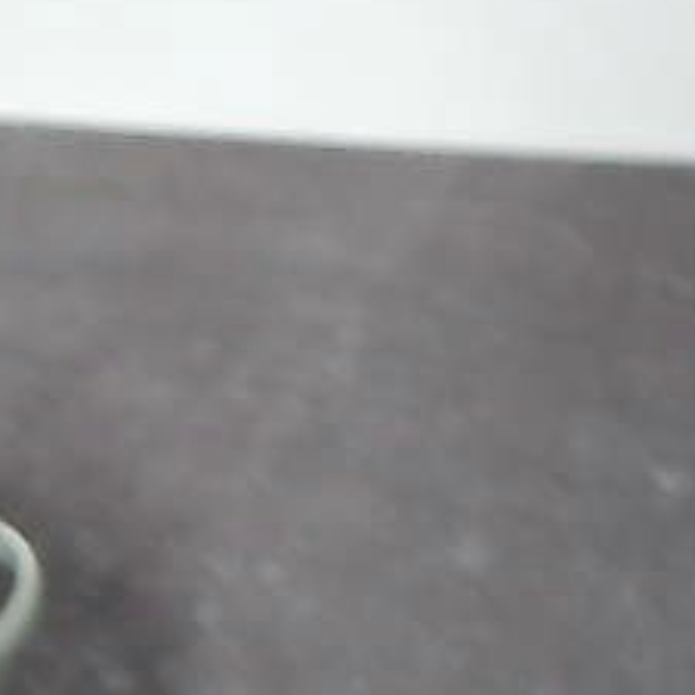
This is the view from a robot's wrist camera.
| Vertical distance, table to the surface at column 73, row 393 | 0 centimeters |
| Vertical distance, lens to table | 35 centimeters |
